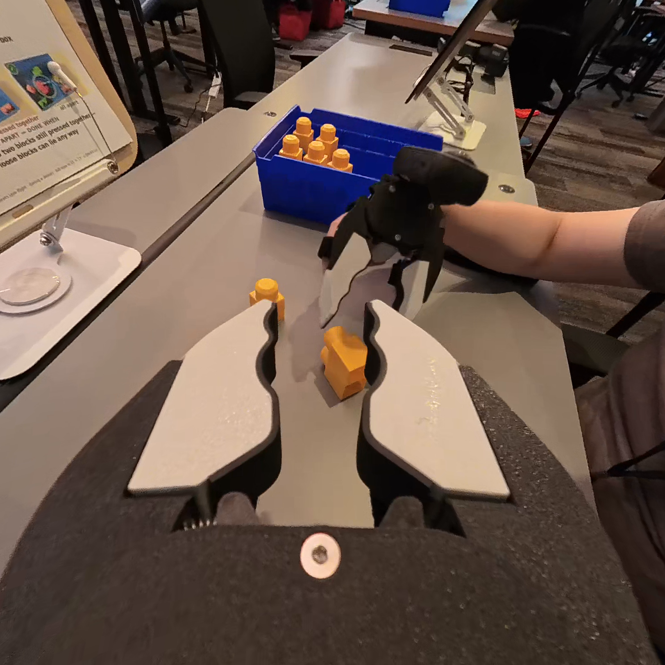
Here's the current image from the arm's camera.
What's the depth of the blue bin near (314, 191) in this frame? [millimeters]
509 mm
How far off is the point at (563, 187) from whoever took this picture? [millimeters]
2303 mm
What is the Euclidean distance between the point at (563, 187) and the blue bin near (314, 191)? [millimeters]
2539 mm
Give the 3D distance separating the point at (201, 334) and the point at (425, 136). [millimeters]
522 mm
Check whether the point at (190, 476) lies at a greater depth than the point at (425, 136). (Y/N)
N
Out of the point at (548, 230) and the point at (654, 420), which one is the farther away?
the point at (548, 230)
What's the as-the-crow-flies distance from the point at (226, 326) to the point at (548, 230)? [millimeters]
506 mm
